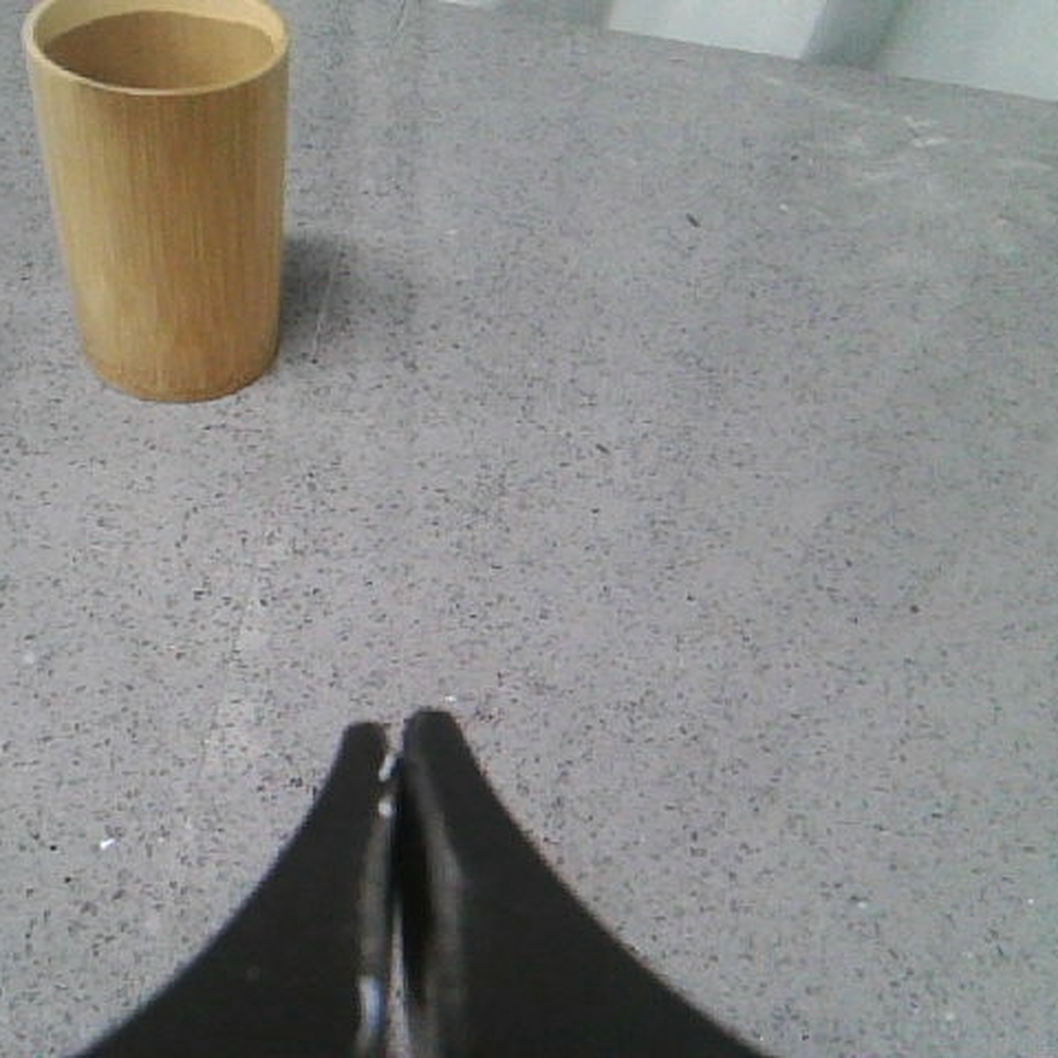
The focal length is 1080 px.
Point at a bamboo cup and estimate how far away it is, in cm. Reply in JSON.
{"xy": [162, 93], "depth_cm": 32.5}
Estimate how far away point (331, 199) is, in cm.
51.7
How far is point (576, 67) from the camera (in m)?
0.625
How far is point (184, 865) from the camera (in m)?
0.303
